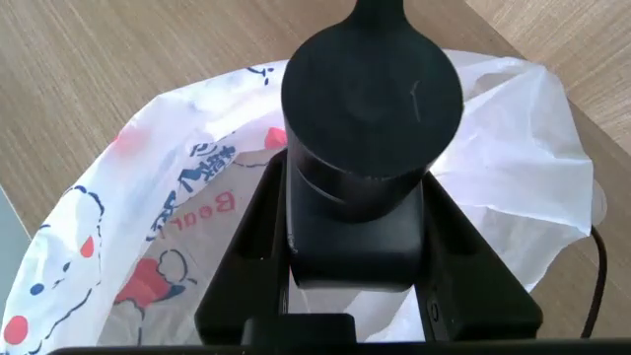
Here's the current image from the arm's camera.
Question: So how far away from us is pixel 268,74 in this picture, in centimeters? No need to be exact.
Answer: 18 cm.

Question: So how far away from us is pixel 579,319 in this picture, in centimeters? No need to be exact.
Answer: 25 cm.

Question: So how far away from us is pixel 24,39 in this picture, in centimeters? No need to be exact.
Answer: 28 cm.

